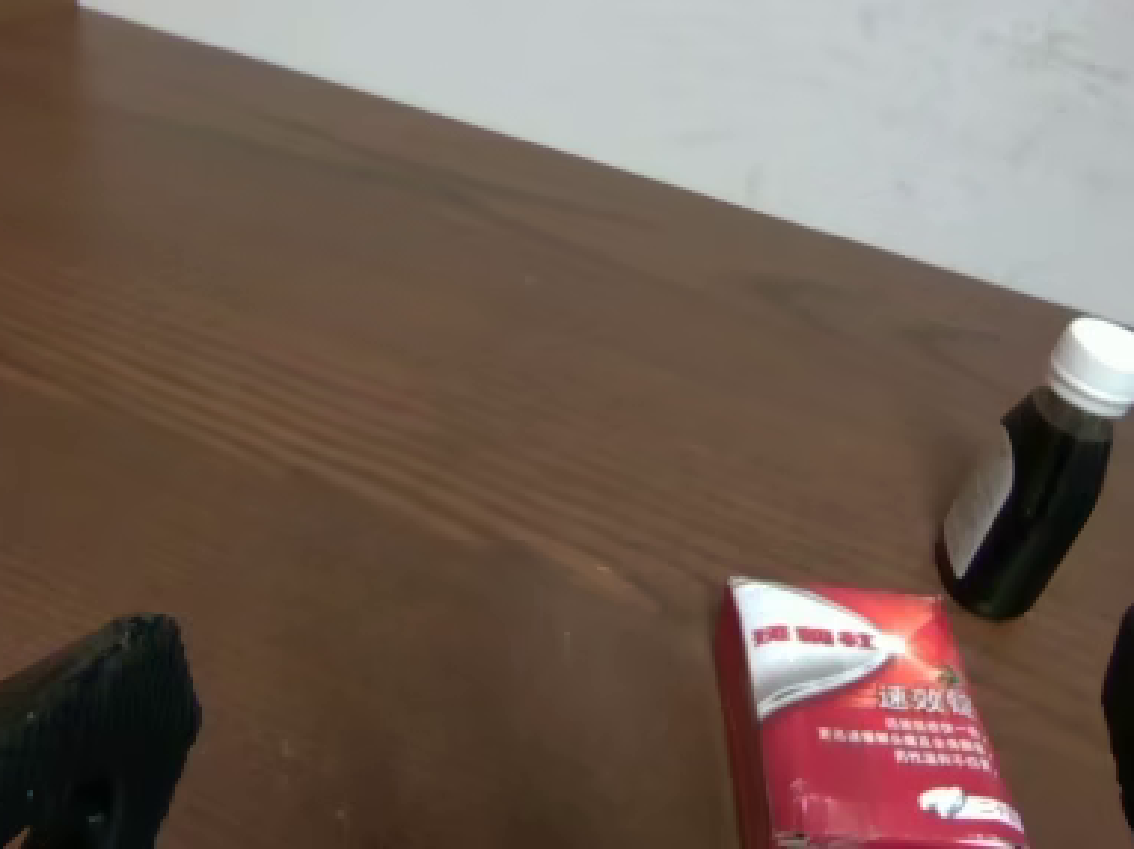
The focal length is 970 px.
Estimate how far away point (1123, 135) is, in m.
0.534
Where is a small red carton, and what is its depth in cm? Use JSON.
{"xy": [868, 770], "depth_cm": 24.4}
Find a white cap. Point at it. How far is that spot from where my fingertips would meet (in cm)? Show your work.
Where the fingertips would meet: pixel (618, 658), depth ≈ 9.5 cm
White cap: pixel (1105, 357), depth ≈ 30.9 cm
Forward = object depth - fingertip depth = 30.9 - 9.5 = 21.4 cm
Right of the fingertips ≈ 15.4 cm
Down from the fingertips ≈ -2.1 cm
Distance = √(forward² + right² + down²) = √(21.4² + 15.4² + (-2.1)²) = 26.4 cm
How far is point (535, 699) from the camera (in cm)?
28.6
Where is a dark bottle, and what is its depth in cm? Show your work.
Location: (1031, 488)
Opposite edges: (964, 603), (1127, 331)
Apparent span = √((1127 - 964)² + (603 - 331)²) = 317 px
Real span ≈ 11.5 cm
Distance = focal length · real span / apparent span = 970 · 11.5 / 317 = 35.2 cm
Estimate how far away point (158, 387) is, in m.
0.367
